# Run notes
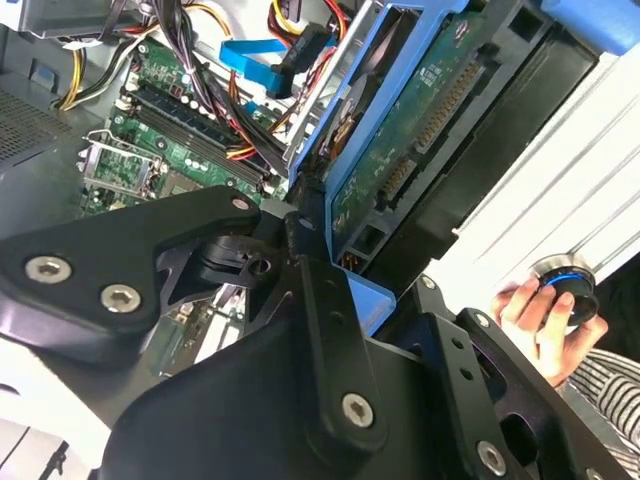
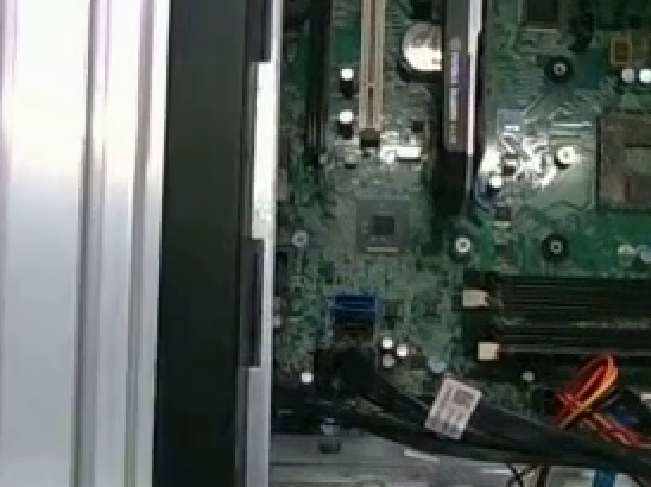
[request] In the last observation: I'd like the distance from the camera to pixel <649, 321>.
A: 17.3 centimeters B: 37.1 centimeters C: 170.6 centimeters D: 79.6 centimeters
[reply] B
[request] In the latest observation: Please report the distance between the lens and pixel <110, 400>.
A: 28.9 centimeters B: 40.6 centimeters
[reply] B
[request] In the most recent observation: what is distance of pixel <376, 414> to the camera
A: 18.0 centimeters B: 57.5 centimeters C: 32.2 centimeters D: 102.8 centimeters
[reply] C
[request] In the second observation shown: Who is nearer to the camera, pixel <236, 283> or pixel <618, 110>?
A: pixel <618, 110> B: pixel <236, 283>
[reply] B
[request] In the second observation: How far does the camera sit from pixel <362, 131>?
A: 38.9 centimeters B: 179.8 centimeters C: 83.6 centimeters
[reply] A
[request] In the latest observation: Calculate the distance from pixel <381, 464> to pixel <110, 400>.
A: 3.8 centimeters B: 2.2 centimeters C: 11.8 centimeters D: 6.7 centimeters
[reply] C
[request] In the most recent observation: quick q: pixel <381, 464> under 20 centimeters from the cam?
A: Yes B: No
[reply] B
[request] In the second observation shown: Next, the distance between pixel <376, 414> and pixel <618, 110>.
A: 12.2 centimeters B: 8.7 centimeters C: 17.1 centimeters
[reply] C
